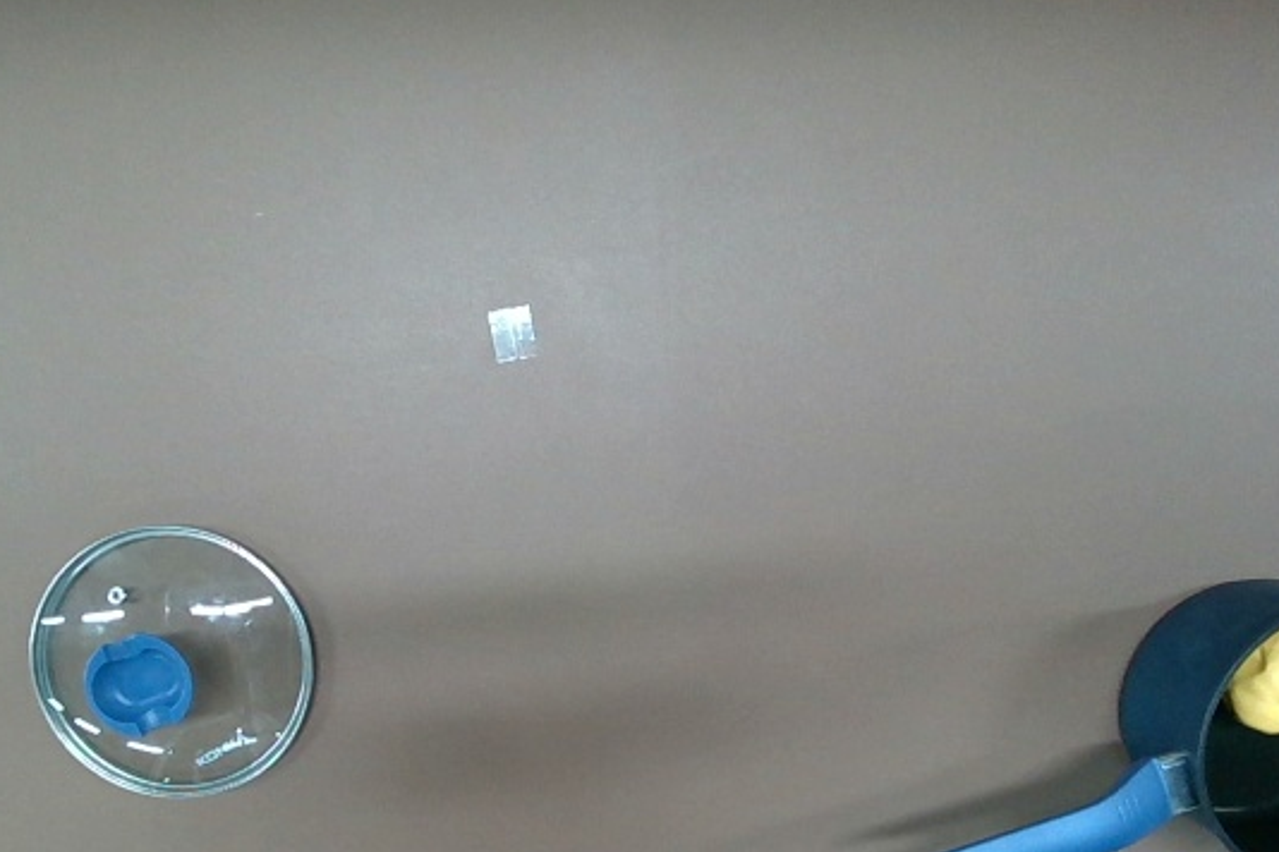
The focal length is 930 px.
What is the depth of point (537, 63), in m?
0.519
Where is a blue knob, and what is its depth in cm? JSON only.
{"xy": [137, 678], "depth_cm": 51.9}
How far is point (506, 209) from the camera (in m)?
0.531
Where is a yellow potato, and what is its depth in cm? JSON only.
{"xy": [1270, 685], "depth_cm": 51.9}
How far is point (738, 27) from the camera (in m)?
0.517
